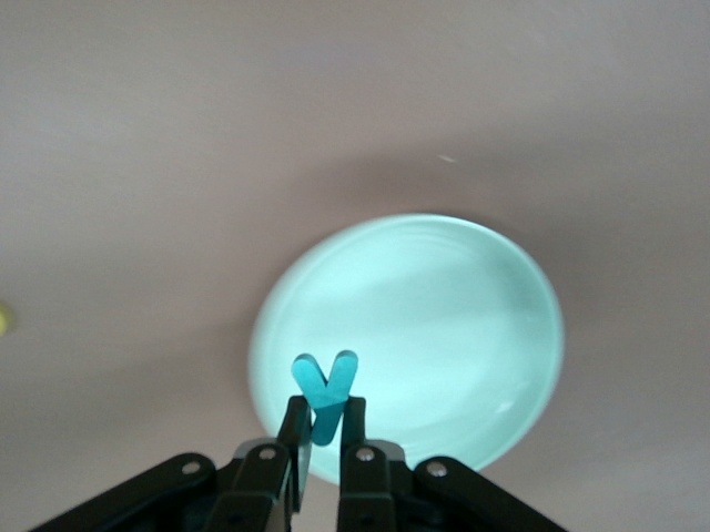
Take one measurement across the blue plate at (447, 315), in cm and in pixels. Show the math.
Actual span ≈ 20.3 cm
Edge pixels: (266, 303), (558, 371)
Apparent span = √((558 - 266)² + (371 - 303)²) = 300 px
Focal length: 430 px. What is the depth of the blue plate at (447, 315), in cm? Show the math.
Distance from the camera = focal length × actual span / apparent span = 430 × 20.3 / 300 = 29.1 cm
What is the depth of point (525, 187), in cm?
27.6
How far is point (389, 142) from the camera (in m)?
0.259
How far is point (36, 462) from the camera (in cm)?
29.7
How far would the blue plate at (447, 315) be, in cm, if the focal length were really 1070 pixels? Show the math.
Distance from the camera = focal length × actual span / apparent span = 1070 × 20.3 / 300 = 72.4 cm
